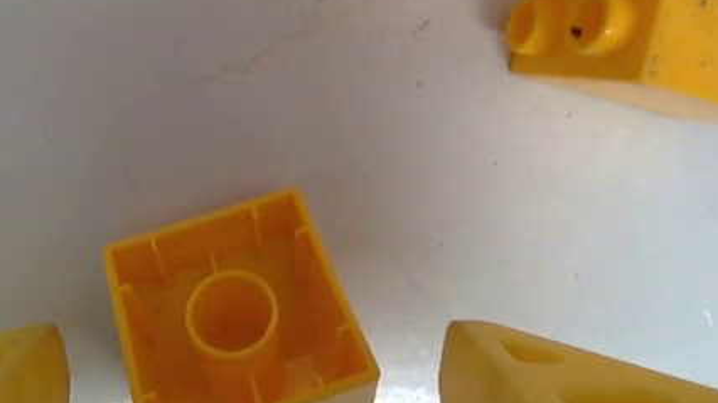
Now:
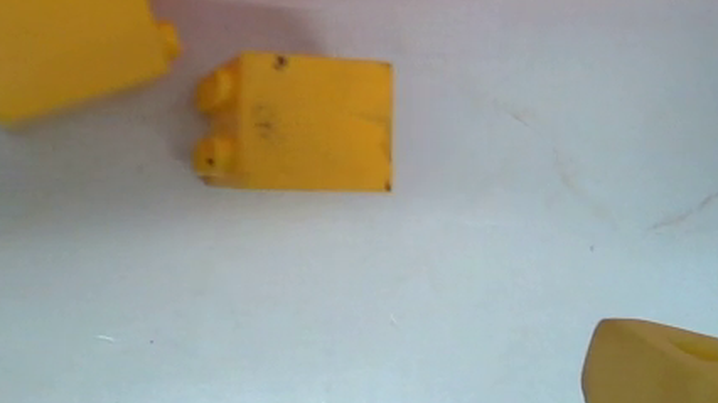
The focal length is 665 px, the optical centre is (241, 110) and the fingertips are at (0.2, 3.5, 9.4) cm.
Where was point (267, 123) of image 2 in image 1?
out of view
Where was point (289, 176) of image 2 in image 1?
[710, 75]
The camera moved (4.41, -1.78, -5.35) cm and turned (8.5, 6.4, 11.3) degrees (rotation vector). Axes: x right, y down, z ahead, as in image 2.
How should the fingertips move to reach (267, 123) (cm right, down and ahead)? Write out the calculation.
In image 1: out of view, so can't triangulate
Depth by eye ≈ 15.2 cm
Right of the camera = (x − centre x) × depth / focal length = (267 − 241) × 15.2 / 665 = 0.6 cm
Down from the camera = (y − centre y) × depth / focal length = (123 − 110) × 15.2 / 665 = 0.3 cm
From the fingertips = (right, down, depth) − fingertips = (0.6, 0.3, 15.2) − (0.2, 3.5, 9.4) = (0.4, -3.2, 5.8) cm
Is that point where the fingertips would close? no
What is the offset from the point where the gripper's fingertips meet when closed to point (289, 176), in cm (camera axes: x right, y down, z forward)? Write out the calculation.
In image 1: (710, 75)
Lens distortion: small
Corrected for the turn = (710, 75) rotated by (-8.5, -6.4, -11.3) degrees = (599, 94)
Disparity in x = 599 − 289 = 310 px
Pixels from centre = 599 − 241 = 358 px
Depth = (focal length × move right − pixels from centre × move ahead) / disparity = (665 × 4.41 − 358 × (-5.35)) / 310 = (2932.65 − (-1915.3)) / 310 = 4847.95 / 310 = 15.6 cm
Right of the camera = (x − centre x) × depth / focal length = (289 − 241) × 15.6 / 665 = 1.1 cm
Down from the camera = (y − centre y) × depth / focal length = (176 − 110) × 15.6 / 665 = 1.5 cm
From the fingertips = (right, down, depth) − fingertips = (1.1, 1.5, 15.6) − (0.2, 3.5, 9.4) = (0.9, -2.0, 6.2) cm
Is that point where the fingertips would close? no
